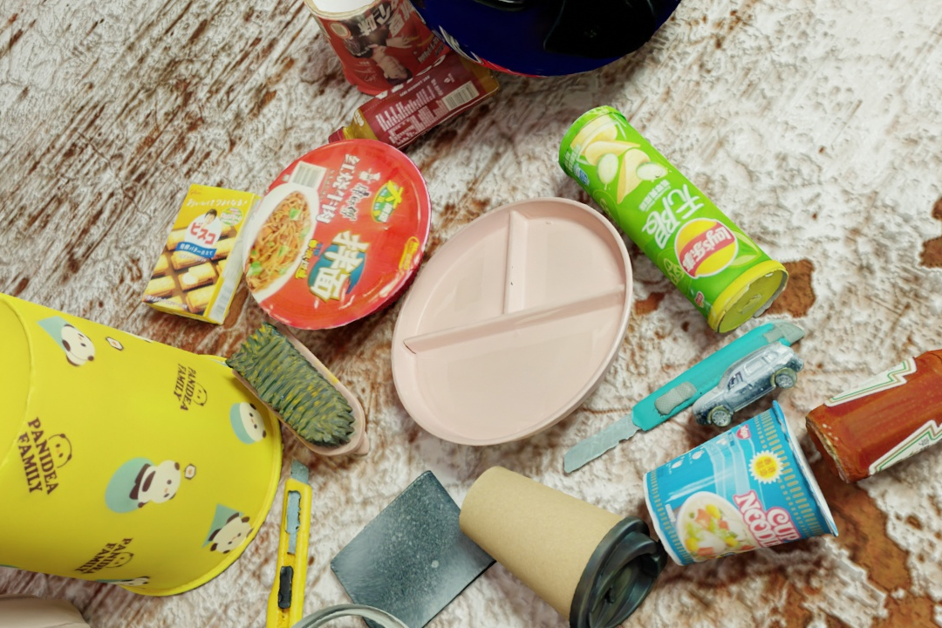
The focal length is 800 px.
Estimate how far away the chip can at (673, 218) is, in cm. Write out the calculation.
Opposite edges: (574, 121), (763, 311)
Real size across the line of sight ≈ 22.2 cm
Apparent size = √((763 - 574)² + (311 - 121)²) = 268 px
Distance = focal length · real size / apparent size = 800 · 22.2 / 268 = 66.3 cm
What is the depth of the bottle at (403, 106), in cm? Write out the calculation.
Opposite edges: (329, 142), (468, 60)
Real size across the line of sight ≈ 16.0 cm
Apparent size = √((468 - 329)² + (142 - 60)²) = 161 px
Distance = focal length · real size / apparent size = 800 · 16.0 / 161 = 79.5 cm
